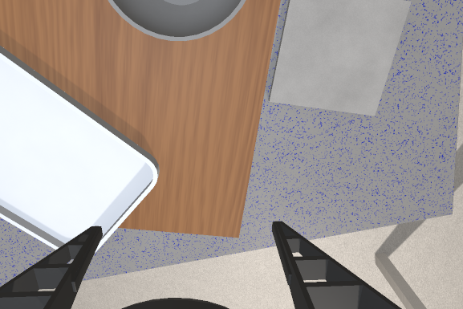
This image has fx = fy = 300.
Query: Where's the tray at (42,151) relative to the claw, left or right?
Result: left
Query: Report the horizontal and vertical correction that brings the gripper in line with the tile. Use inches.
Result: 4.7 right, 2.5 up
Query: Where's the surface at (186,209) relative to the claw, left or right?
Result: left
